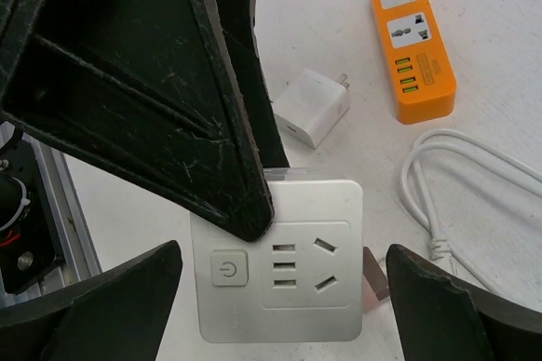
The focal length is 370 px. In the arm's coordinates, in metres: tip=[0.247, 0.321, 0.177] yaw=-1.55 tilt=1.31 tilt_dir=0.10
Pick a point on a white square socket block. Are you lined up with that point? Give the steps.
White square socket block: pixel (301, 294)
Spot straight below the gripper: (282, 252)
Error right in the picture ~ 0.012 m
Error up in the picture ~ -0.020 m
Picture right, in the arm's axes = (cos(yaw), sin(yaw)) = (cos(-1.55), sin(-1.55)) = (0.021, -1.000)
Picture up, in the arm's axes = (-sin(yaw), cos(yaw)) = (1.000, 0.021)
Move = error right * picture right + error up * picture up = 0.012 * (0.021, -1.000) + (-0.020) * (1.000, 0.021) = (-0.020, -0.012) m
Target = tip + move = (0.247, 0.321) + (-0.020, -0.012) = (0.227, 0.309) m
Distance to move = sqrt((-0.020)**2 + (-0.012)**2) = 0.023 m
Lined up (within 0.02 m)? 0.023 >= 0.02, so no
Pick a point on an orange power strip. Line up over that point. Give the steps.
Orange power strip: pixel (421, 72)
Spot straight below the gripper: (282, 252)
Error right in the picture ~ 0.081 m
Error up in the picture ~ 0.189 m
Picture right, in the arm's axes = (cos(yaw), sin(yaw)) = (cos(-1.55), sin(-1.55)) = (0.021, -1.000)
Picture up, in the arm's axes = (-sin(yaw), cos(yaw)) = (1.000, 0.021)
Move = error right * picture right + error up * picture up = 0.081 * (0.021, -1.000) + 0.189 * (1.000, 0.021) = (0.191, -0.077) m
Target = tip + move = (0.247, 0.321) + (0.191, -0.077) = (0.438, 0.244) m
Distance to move = sqrt(0.191**2 + (-0.077)**2) = 0.206 m
Already lined up (within 0.02 m)? 0.206 >= 0.02, so no
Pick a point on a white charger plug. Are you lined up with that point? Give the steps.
White charger plug: pixel (307, 111)
Spot straight below the gripper: (282, 252)
Error right in the picture ~ -0.019 m, after correcting for the viewing angle (in raw pixels, the point is right of the landing spot)
Error up in the picture ~ 0.169 m
Picture right, in the arm's axes = (cos(yaw), sin(yaw)) = (cos(-1.55), sin(-1.55)) = (0.021, -1.000)
Picture up, in the arm's axes = (-sin(yaw), cos(yaw)) = (1.000, 0.021)
Move = error right * picture right + error up * picture up = -0.019 * (0.021, -1.000) + 0.169 * (1.000, 0.021) = (0.169, 0.023) m
Target = tip + move = (0.247, 0.321) + (0.169, 0.023) = (0.416, 0.344) m
Distance to move = sqrt(0.169**2 + 0.023**2) = 0.171 m
Lined up (within 0.02 m)? 0.171 >= 0.02, so no
